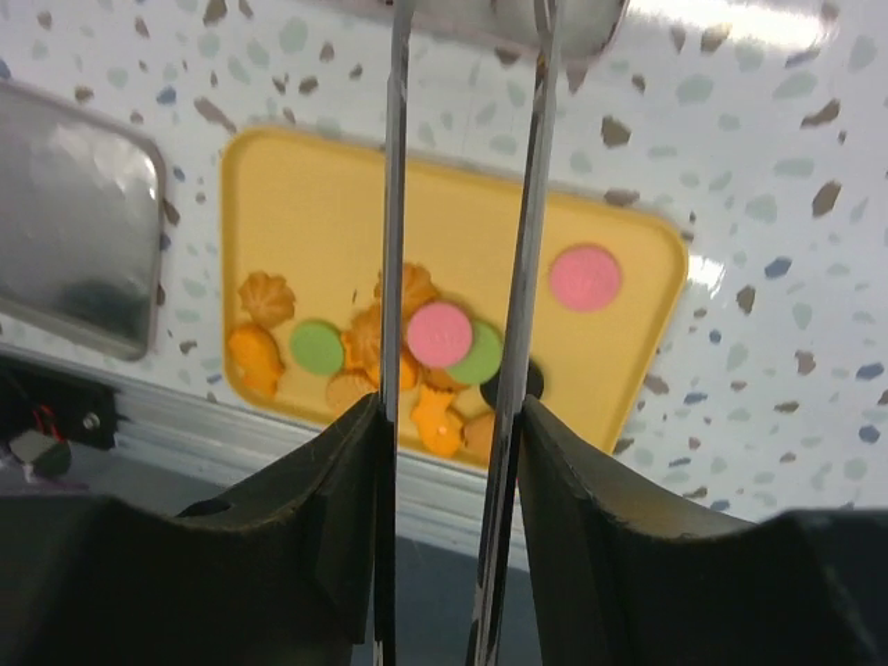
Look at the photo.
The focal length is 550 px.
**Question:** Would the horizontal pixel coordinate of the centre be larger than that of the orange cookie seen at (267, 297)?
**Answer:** yes

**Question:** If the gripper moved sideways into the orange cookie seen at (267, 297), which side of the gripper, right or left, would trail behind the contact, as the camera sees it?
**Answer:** right

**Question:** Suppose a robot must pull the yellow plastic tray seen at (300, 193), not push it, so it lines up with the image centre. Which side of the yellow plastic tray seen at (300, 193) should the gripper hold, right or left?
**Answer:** right

